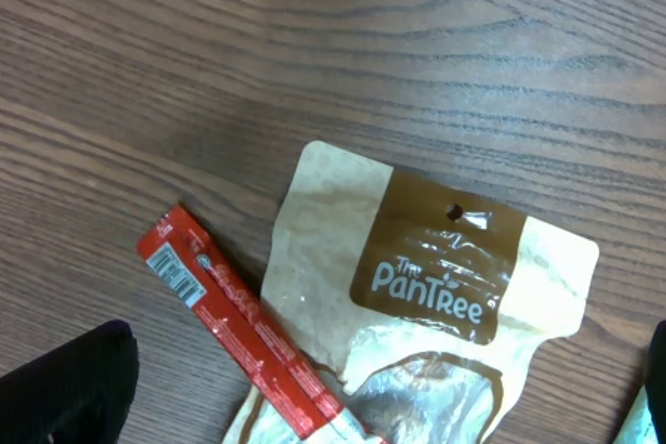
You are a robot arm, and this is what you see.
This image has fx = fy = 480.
In the photo, the Pantree pouch located at (422,282) is found to the right of the gripper.
The Pantree pouch located at (422,282) lies ahead of the gripper tips, along the gripper axis, by 11 centimeters.
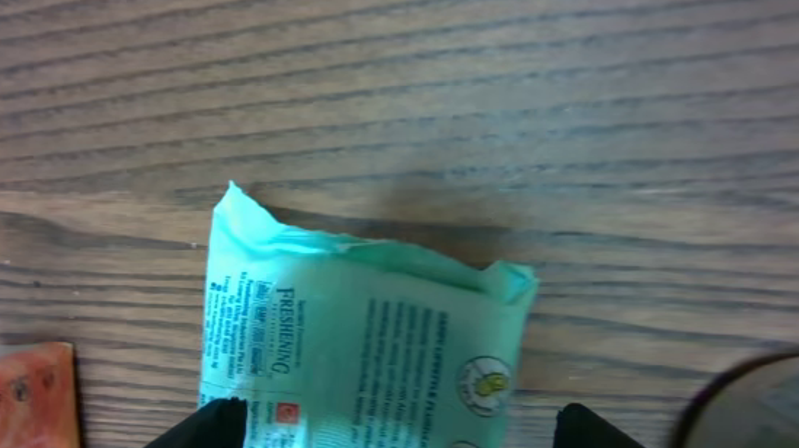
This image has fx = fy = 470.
In the photo, the slim red packet is found to the left of the gripper.
The slim red packet lies ahead of the gripper tips, along the gripper axis, by 1 centimeter.
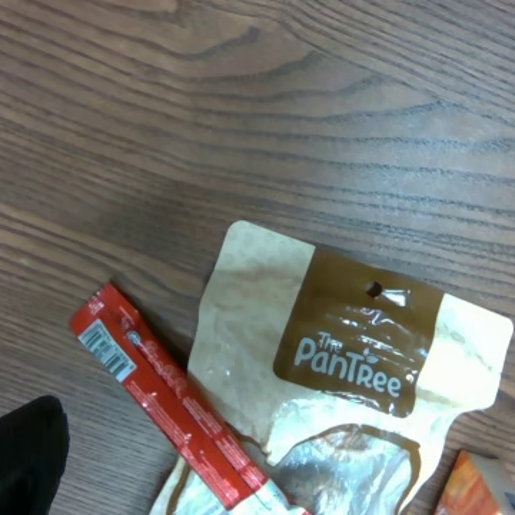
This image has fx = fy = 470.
In the photo, the slim red packet located at (113,334) is found to the left of the gripper.
The slim red packet located at (113,334) lies ahead of the gripper tips, along the gripper axis, by 12 centimeters.
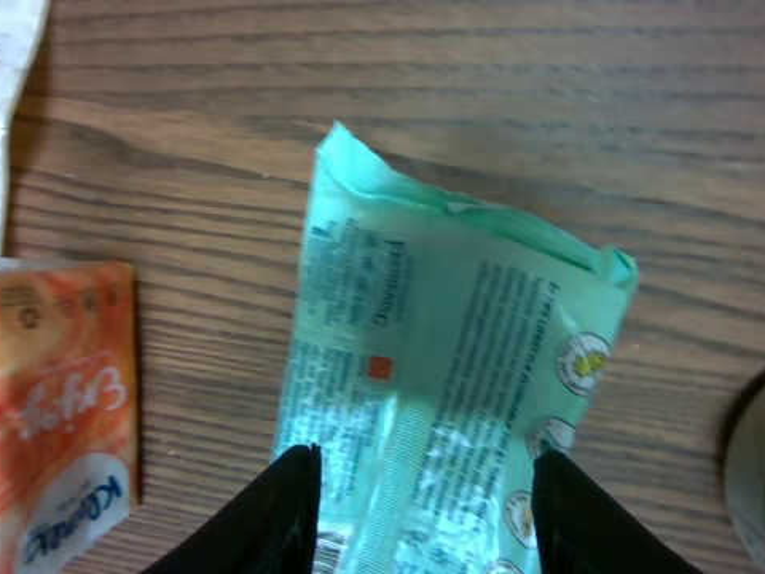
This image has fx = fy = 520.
In the photo, the slim red packet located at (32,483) is found to the left of the gripper.
